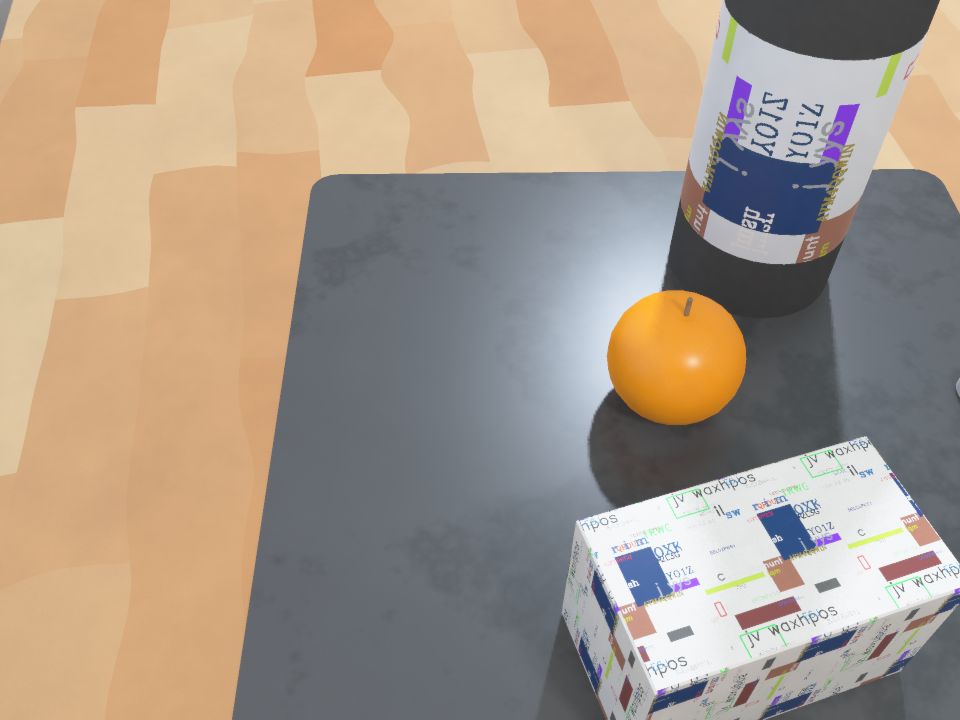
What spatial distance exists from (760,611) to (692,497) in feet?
0.155

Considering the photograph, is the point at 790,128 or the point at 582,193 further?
the point at 582,193

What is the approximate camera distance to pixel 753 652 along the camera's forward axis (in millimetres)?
305

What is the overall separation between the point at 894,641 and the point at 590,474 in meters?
0.147

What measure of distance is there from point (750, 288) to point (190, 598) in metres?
0.310

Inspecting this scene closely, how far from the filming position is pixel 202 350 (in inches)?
19.23

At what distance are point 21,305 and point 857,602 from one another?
1.427 feet

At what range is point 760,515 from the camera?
13.32 inches

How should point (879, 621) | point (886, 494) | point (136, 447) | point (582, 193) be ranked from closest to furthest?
point (879, 621) < point (886, 494) < point (136, 447) < point (582, 193)

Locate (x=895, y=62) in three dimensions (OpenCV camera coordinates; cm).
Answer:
(17.3, -12.4, 39.3)

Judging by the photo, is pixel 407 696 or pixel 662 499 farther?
pixel 407 696

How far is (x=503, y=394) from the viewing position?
1.542 feet

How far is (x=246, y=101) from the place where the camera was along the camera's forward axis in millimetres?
631

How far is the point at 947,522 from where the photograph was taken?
424 millimetres

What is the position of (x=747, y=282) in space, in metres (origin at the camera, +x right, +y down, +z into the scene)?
(0.138, -0.040, 0.486)

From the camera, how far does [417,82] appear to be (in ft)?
2.119

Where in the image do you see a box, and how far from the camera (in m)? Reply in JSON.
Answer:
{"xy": [757, 589], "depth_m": 0.320}

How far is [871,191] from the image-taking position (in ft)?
1.878
